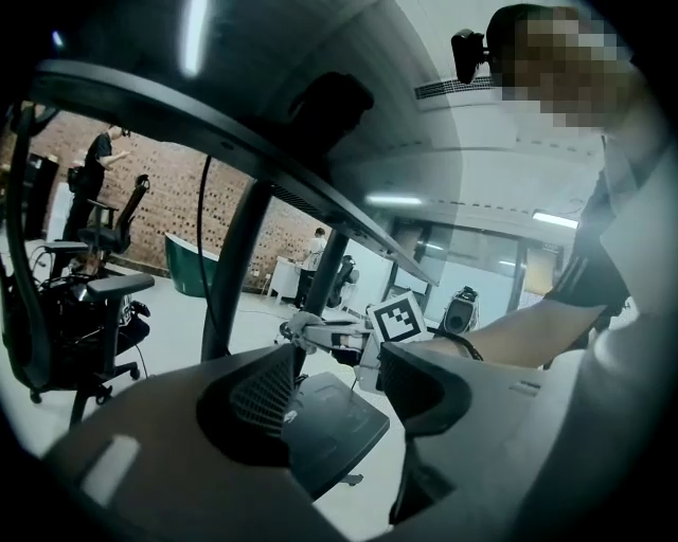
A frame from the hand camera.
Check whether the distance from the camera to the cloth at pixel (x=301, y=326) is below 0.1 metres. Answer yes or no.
no

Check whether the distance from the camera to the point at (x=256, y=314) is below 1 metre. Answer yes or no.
no

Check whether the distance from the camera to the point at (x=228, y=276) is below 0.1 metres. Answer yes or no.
no

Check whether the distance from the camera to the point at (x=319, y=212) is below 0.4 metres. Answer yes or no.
yes

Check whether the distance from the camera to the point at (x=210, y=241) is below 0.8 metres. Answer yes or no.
no

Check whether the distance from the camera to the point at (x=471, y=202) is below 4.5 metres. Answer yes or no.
yes

